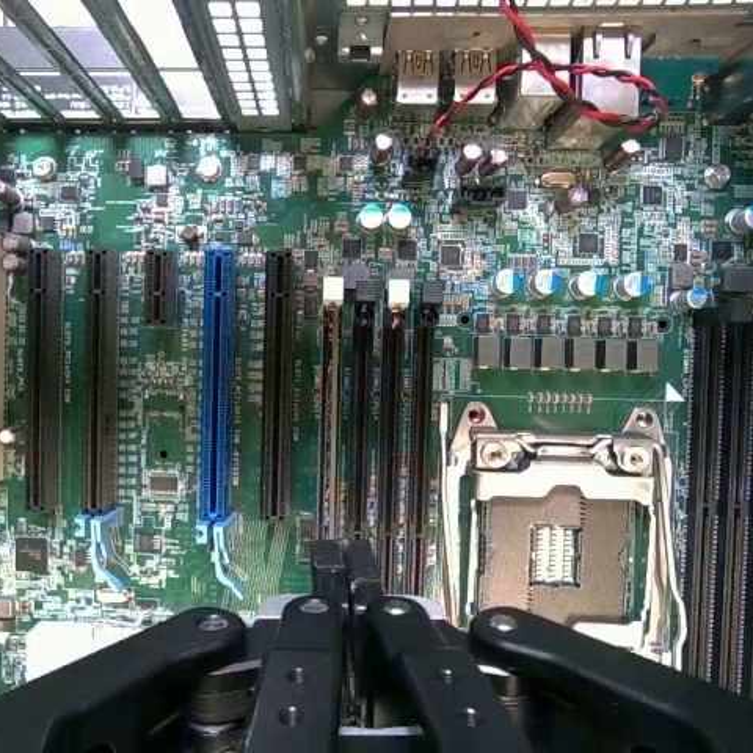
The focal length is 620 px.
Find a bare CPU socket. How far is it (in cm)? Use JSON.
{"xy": [559, 535], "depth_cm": 20.7}
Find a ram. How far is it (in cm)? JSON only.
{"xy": [333, 408], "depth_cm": 20.7}
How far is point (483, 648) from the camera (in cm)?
10.0
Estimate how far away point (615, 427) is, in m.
0.207
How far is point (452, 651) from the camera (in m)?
0.092
